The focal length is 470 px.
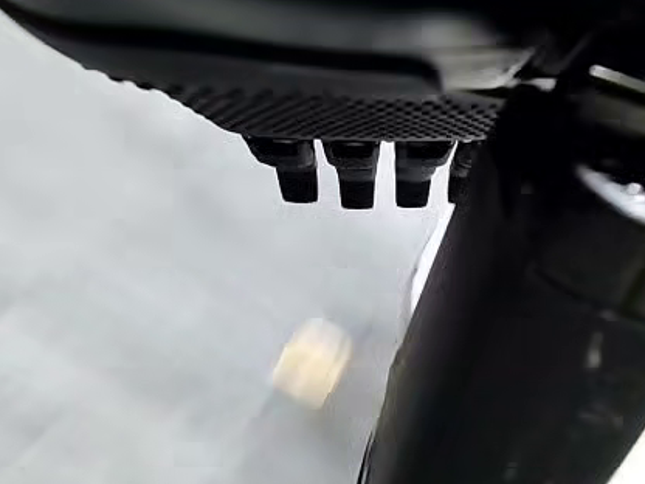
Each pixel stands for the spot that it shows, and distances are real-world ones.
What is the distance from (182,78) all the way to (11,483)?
0.665m

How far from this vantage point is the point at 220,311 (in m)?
0.818

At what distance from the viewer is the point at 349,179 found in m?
0.158

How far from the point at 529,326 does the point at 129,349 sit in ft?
2.464

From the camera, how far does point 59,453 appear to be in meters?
0.605

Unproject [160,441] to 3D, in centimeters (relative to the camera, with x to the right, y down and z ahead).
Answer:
(-20.7, 26.1, 64.6)

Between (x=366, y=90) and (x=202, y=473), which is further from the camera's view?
(x=202, y=473)

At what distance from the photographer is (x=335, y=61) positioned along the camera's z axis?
2.21 inches

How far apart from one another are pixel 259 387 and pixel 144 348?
175 mm

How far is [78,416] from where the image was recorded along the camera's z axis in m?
0.642

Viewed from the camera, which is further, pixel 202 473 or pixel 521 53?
pixel 202 473

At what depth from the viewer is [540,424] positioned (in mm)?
56

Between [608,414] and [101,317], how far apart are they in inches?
30.99

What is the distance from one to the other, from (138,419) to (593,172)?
2.331ft

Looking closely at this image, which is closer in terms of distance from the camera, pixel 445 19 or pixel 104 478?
pixel 445 19

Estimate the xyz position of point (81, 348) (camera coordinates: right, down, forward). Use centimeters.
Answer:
(-32.8, 14.9, 70.9)

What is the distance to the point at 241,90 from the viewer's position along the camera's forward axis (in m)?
0.070

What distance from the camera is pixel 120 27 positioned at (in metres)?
0.058

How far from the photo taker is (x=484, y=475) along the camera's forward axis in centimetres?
6.3

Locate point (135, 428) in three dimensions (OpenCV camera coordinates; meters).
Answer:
(-0.238, 0.244, 0.648)

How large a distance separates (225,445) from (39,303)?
336mm
